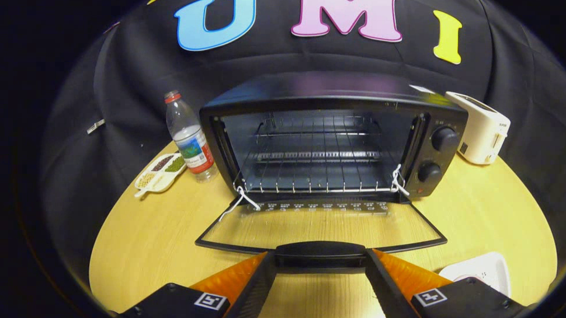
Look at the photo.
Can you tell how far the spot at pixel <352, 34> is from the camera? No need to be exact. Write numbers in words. Forty-three centimetres.
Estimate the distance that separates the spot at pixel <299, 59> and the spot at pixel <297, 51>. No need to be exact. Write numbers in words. Three centimetres.
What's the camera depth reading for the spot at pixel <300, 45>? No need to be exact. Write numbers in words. Forty-eight centimetres.
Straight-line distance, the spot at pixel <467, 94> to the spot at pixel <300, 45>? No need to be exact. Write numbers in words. Seventy-two centimetres.
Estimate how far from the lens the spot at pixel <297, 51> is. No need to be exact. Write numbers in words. Fifty centimetres.
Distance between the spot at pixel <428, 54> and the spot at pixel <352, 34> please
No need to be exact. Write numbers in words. Twenty-nine centimetres.
